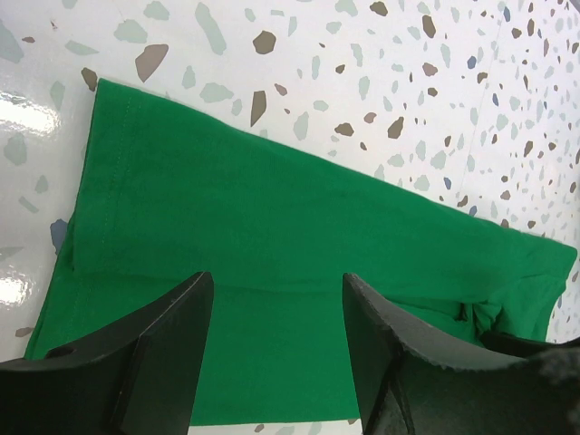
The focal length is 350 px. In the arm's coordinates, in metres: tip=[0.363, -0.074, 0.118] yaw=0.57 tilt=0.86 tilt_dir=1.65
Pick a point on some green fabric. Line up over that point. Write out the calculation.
Green fabric: pixel (186, 194)
Going straight down, the gripper lands at: (206, 241)
Gap right in the picture ≈ -0.013 m
Gap up in the picture ≈ 0.032 m
Picture right, in the arm's axes = (cos(yaw), sin(yaw)) = (cos(0.57), sin(0.57)) = (0.842, 0.540)
Picture up, in the arm's axes = (-sin(yaw), cos(yaw)) = (-0.540, 0.842)
Move = gap right × picture right + gap up × picture up = -0.013 × (0.842, 0.540) + 0.032 × (-0.540, 0.842) = (-0.028, 0.020) m
Target = tip + move = (0.363, -0.074) + (-0.028, 0.020) = (0.335, -0.054) m
Length of the move = √((-0.028)² + 0.020²) = 0.034 m
Lined up already (within 0.02 m)? 0.034 ≥ 0.02, so no
